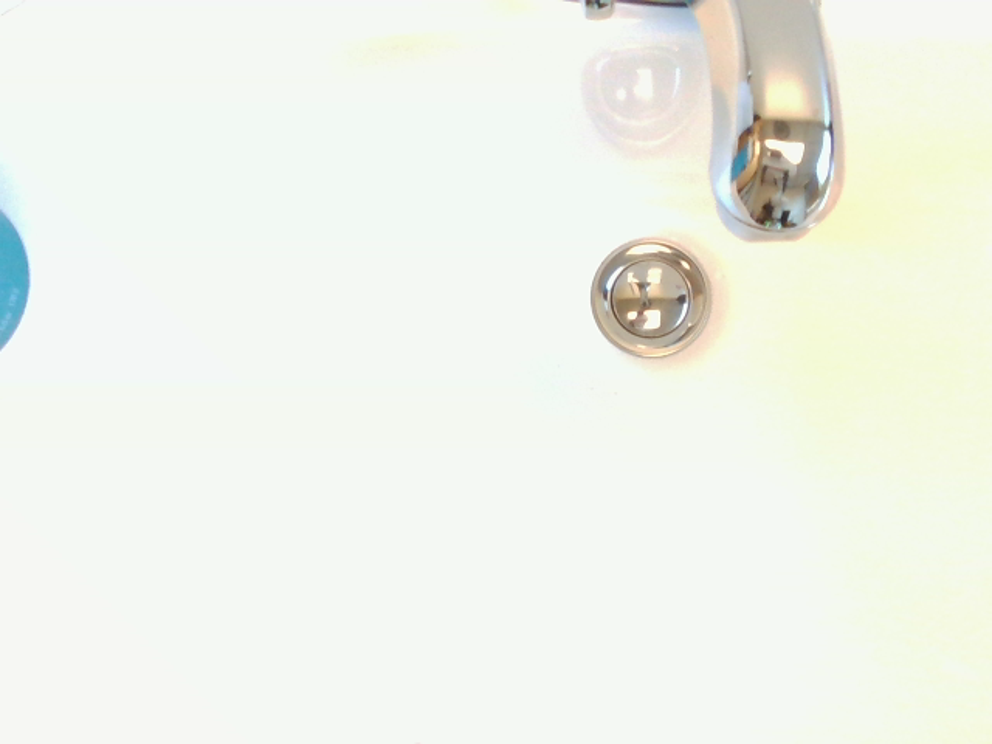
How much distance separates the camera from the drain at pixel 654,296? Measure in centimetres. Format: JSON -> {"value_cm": 51}
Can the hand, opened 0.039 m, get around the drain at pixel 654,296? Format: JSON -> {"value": false}
